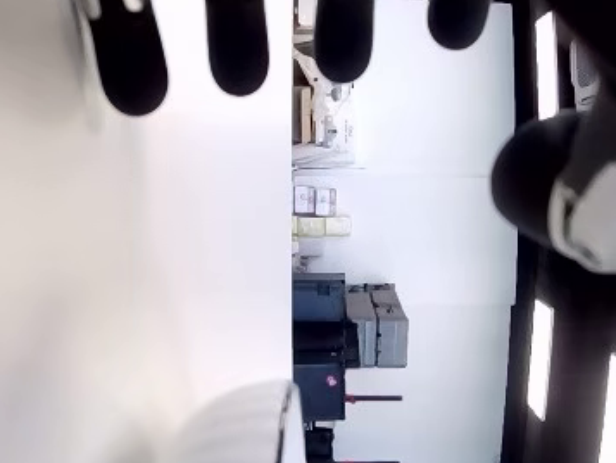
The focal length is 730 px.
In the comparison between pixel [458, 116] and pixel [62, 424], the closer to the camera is pixel [62, 424].
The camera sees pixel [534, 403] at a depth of 3.8 m.
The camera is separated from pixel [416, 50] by 3.9 m.
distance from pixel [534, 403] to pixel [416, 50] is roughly 2.1 m
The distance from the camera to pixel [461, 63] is 3.9 m.
